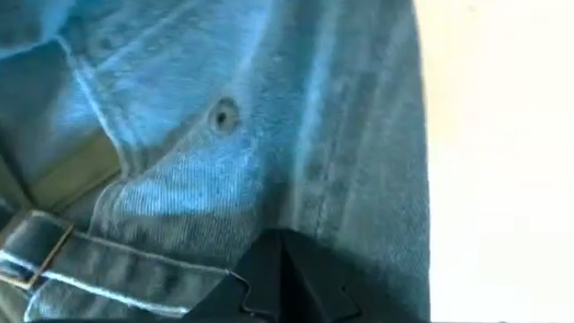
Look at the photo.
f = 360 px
Taking horizontal pixel position as a number rising toward the right, does the eyelet at x=219, y=117 score lower than the metal buckle at x=19, y=249?
=> no
Setting something down next to the eyelet at x=219, y=117 but not between the metal buckle at x=19, y=249 and the eyelet at x=219, y=117, which side of the eyelet at x=219, y=117 should it go, right or left?
=> right
